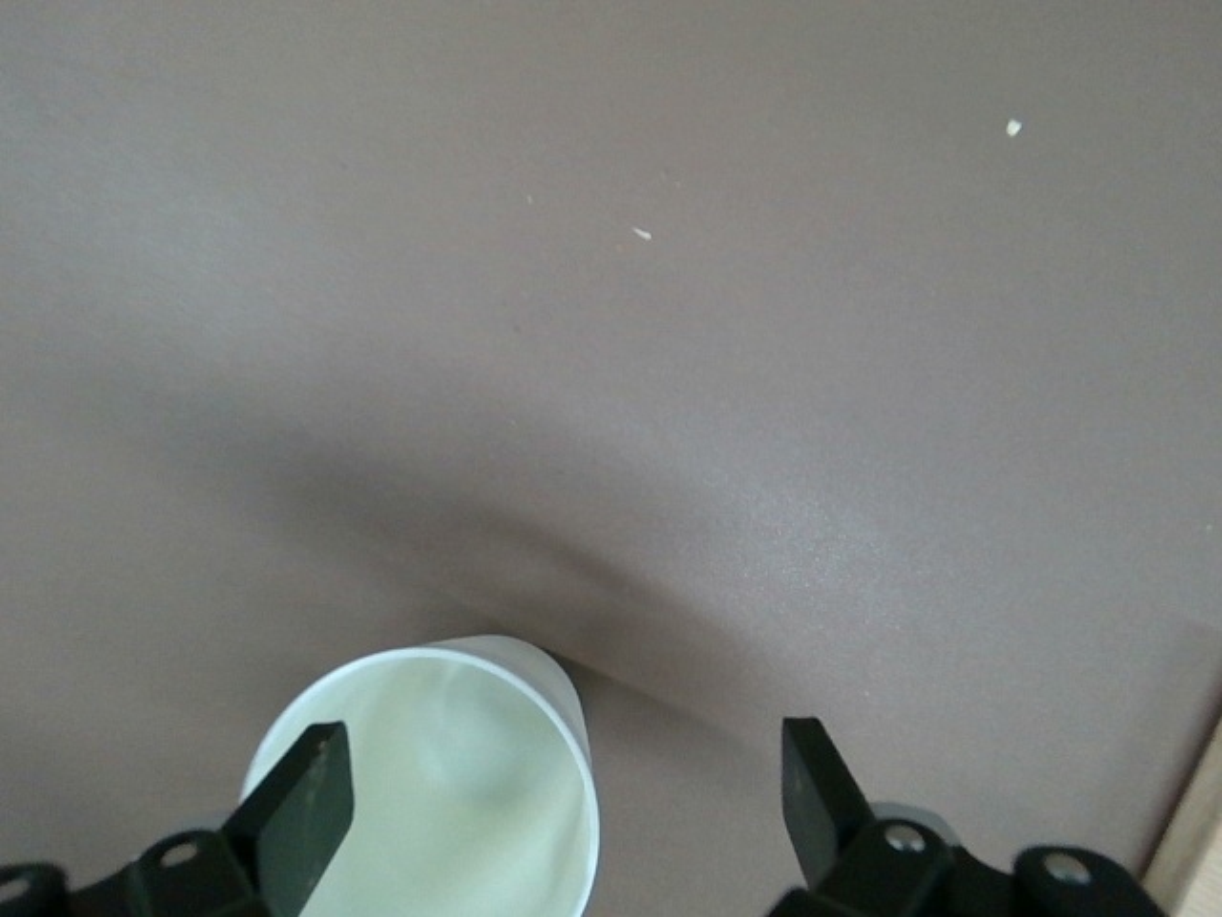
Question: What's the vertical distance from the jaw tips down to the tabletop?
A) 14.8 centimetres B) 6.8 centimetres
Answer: B

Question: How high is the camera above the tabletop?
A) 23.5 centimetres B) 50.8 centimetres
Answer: A

